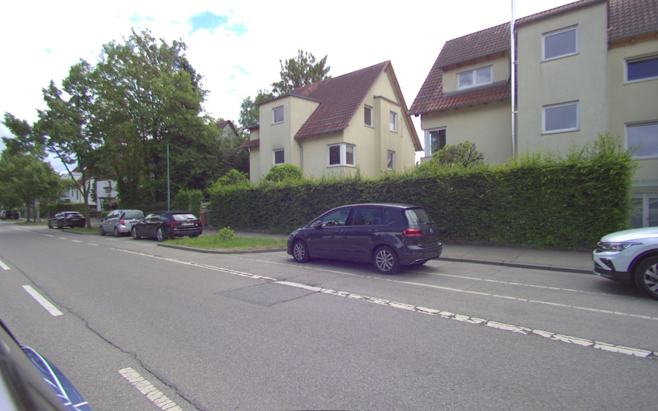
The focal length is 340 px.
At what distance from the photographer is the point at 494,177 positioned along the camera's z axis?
10798 mm

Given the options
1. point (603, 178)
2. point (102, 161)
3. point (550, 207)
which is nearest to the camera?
point (603, 178)

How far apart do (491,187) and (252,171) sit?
1907 cm

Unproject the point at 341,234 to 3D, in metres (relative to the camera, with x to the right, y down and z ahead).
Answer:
(0.42, 0.71, 8.30)

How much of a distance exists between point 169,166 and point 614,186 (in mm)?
26237

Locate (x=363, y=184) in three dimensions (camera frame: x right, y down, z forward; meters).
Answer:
(1.63, -0.80, 14.04)

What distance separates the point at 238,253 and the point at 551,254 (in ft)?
30.2

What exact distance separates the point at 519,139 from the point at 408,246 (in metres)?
10.4

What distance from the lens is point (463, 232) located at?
37.7ft

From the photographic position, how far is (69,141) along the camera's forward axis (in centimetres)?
2236

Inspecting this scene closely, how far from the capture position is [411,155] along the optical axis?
2805cm

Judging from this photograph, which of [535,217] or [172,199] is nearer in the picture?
[535,217]

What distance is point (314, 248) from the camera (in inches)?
353

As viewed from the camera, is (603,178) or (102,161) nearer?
(603,178)

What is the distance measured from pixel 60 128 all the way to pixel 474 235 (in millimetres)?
25227

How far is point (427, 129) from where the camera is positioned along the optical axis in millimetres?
17519

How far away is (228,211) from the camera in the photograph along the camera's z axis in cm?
2023

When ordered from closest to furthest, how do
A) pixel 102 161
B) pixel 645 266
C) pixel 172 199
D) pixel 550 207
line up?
pixel 645 266 < pixel 550 207 < pixel 102 161 < pixel 172 199

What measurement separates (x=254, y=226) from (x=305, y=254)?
999cm

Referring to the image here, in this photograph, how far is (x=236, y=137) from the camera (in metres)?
29.9

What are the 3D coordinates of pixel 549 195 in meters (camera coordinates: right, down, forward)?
(6.47, -0.24, 9.80)

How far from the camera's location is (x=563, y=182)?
9.77 m
